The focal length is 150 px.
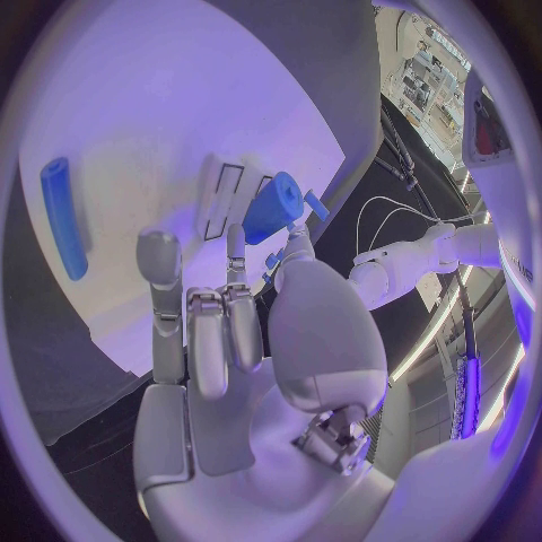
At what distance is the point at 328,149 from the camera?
0.616ft

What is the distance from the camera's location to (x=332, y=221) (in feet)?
2.31

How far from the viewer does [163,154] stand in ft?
0.20

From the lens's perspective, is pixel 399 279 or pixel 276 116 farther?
pixel 399 279

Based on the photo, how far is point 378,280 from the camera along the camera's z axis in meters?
0.27

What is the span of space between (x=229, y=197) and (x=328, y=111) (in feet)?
0.47

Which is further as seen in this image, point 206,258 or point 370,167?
point 370,167

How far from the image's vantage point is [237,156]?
101 mm

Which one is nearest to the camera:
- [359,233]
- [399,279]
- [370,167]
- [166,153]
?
[166,153]

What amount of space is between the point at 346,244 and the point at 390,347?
0.74 m

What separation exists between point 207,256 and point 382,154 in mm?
795

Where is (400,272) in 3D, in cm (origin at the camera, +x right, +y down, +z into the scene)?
(30.4, 0.4, 26.2)

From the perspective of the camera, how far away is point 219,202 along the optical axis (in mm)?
108

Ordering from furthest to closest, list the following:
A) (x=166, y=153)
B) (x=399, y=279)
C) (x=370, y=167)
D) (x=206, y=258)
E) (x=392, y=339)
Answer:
(x=392, y=339)
(x=370, y=167)
(x=399, y=279)
(x=206, y=258)
(x=166, y=153)

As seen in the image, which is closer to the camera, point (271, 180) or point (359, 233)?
point (271, 180)

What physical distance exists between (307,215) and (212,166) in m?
0.27

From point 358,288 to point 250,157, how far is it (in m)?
0.28

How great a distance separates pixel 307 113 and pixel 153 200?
5.76 inches

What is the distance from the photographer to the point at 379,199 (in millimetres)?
552

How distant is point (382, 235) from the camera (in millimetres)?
593

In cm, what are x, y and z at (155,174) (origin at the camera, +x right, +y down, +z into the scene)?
(-6.2, -4.4, 6.6)

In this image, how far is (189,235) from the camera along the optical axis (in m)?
0.12

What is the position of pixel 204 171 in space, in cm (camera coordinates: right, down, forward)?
(-4.1, -5.4, 9.0)
